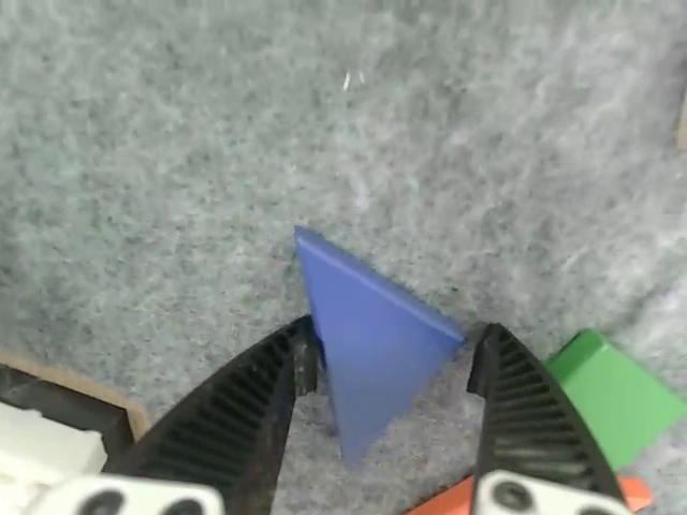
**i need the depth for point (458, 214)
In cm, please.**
around 10.7 cm

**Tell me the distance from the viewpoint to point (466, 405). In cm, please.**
around 13.0 cm

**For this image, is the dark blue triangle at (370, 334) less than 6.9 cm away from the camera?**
no

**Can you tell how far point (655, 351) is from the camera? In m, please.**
around 0.125 m

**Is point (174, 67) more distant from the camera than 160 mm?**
no

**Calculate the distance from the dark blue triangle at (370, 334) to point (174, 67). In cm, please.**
around 6.8 cm

